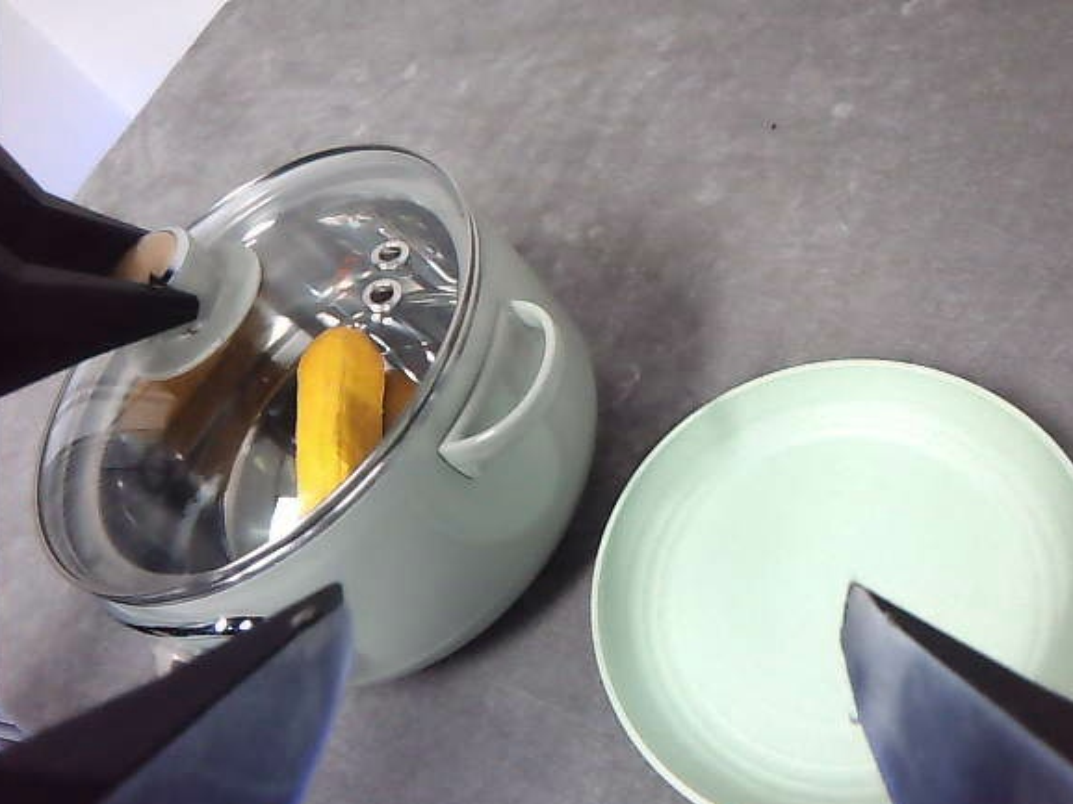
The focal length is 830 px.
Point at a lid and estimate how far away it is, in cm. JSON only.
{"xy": [168, 500], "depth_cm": 42.3}
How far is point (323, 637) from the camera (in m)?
0.106
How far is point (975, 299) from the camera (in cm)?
39.1
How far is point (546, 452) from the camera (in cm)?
37.0
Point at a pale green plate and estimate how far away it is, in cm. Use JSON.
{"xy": [886, 474], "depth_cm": 36.2}
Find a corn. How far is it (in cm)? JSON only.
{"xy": [342, 370], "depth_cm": 43.4}
